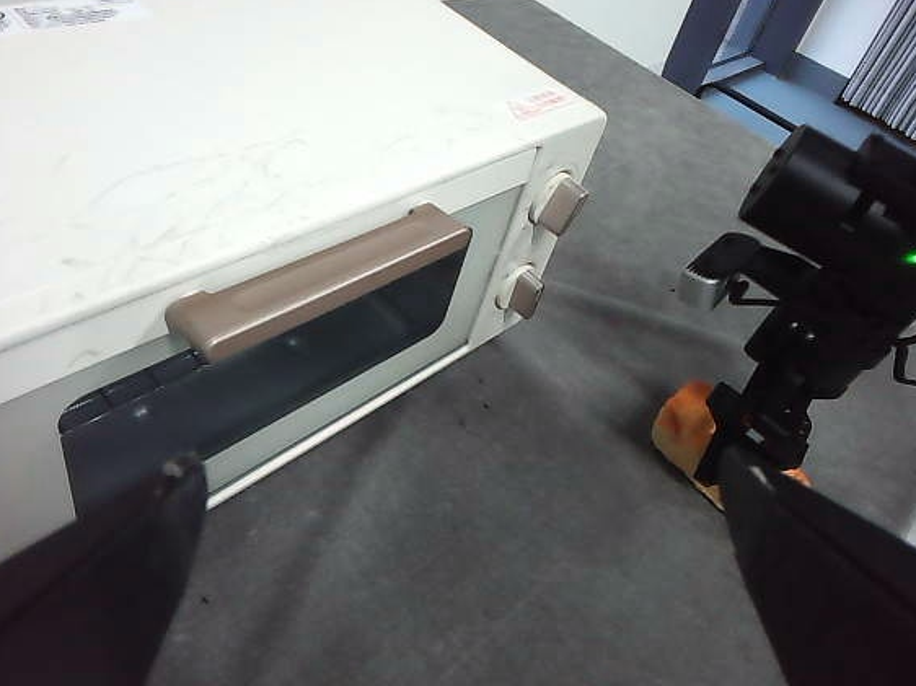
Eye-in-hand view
- tcp to the handle along the approach axis, how far
- 17.6 cm
- Shift needed to aim at the oven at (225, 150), excluding any forward motion?
- 10.6 cm to the left; 1.7 cm up
- If the hand keeps moving straight where it points, how far until the fingertips are level with the oven?
- 22.1 cm
- Sideways move to line up with the handle, please.
- 6.2 cm to the left
